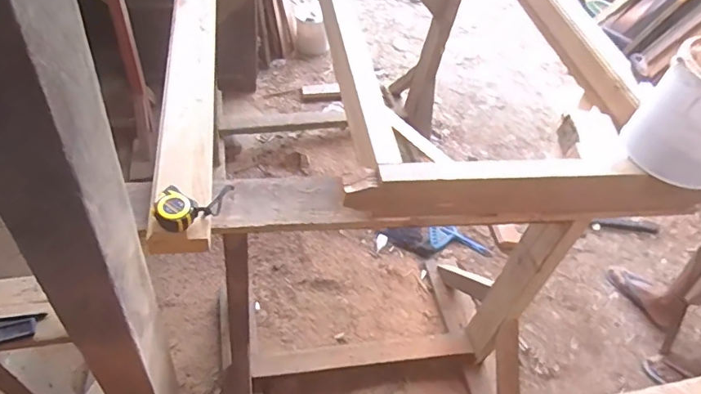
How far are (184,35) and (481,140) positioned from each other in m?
1.429

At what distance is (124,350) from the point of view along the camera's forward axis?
630 mm

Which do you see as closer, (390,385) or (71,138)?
(71,138)

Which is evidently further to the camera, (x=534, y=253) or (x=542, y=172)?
(x=534, y=253)

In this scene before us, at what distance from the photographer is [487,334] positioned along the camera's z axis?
56.54 inches

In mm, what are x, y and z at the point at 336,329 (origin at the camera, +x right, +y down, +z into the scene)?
(-51, 400, 1558)

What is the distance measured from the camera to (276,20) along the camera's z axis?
2.335m

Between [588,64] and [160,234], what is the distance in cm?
102.7

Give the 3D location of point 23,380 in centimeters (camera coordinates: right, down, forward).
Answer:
(-54.1, 30.4, 77.8)

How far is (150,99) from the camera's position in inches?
71.12

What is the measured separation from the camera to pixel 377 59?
8.390 feet

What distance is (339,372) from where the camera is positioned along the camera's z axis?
144.2 cm

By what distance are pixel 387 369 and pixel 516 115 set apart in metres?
1.376

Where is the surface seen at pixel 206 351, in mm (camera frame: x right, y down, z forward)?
(-435, 459, 1477)

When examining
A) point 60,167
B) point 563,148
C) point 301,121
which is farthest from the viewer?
point 301,121

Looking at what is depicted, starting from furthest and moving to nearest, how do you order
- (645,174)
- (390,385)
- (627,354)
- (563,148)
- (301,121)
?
(301,121), (627,354), (390,385), (563,148), (645,174)

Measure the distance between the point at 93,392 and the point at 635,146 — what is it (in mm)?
1297

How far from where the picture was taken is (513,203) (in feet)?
3.240

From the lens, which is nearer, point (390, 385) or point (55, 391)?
point (55, 391)

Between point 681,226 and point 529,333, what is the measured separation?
793 millimetres

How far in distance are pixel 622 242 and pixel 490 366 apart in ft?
2.734

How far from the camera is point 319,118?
6.801ft

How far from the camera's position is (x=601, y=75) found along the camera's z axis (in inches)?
47.38
